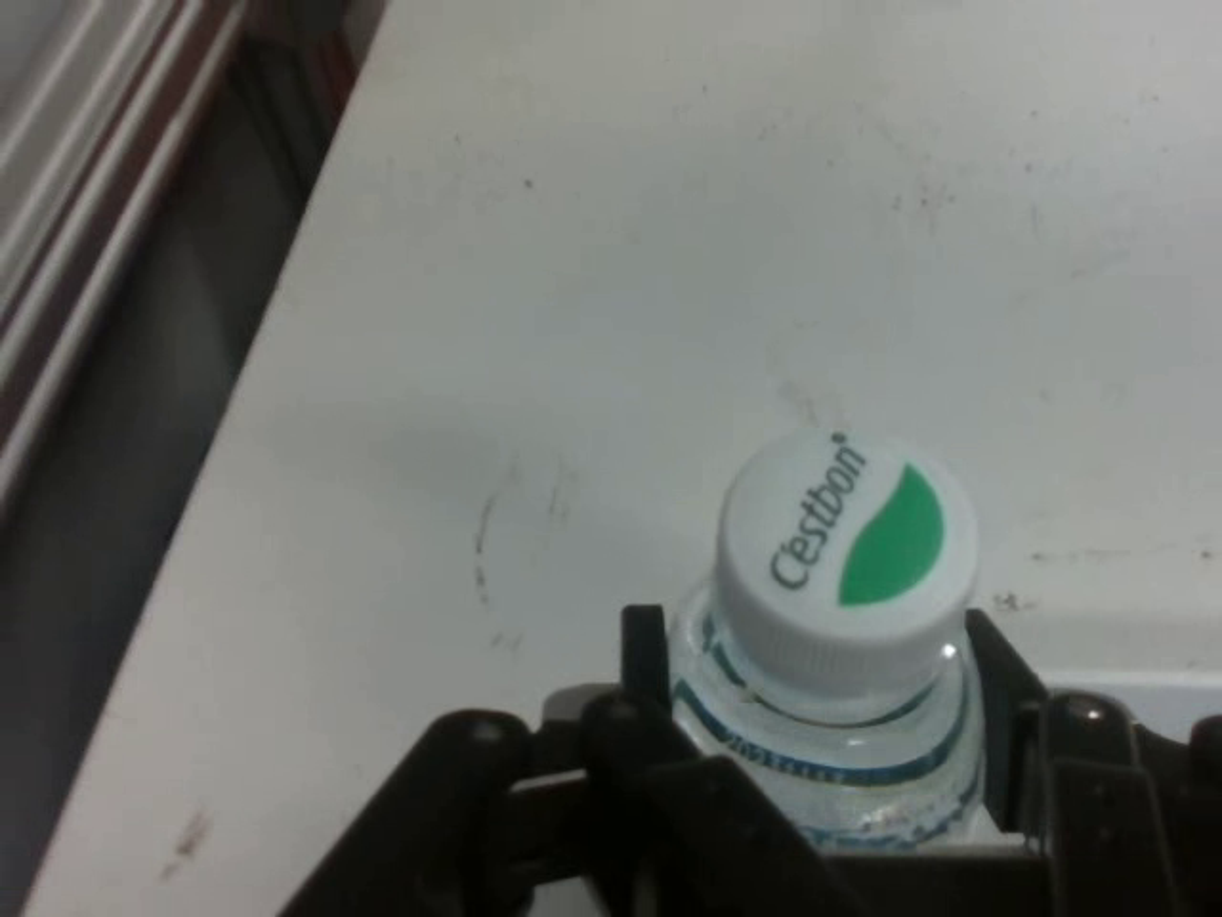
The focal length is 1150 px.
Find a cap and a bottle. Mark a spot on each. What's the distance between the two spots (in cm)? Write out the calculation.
Cap: at (846, 539), depth ≈ 14.6 cm
Bottle: at (825, 669), depth ≈ 14.3 cm
Offset in the image plane ≈ 1.6 cm
Depth offset = 14.6 - 14.3 = 0.3 cm
Distance = sqrt(offset in the image plane^2 + depth offset^2) = sqrt(1.6^2 + 0.3^2) = 1.6 cm
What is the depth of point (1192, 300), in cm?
41.0
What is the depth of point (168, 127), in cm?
63.5
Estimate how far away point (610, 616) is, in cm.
36.1
